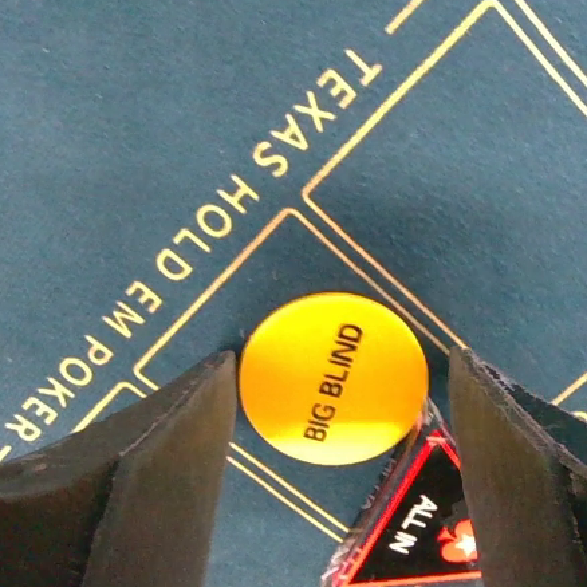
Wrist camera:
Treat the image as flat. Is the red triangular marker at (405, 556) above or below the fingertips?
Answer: Below.
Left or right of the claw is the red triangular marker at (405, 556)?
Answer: Right.
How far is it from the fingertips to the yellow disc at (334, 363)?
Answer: 8 millimetres.
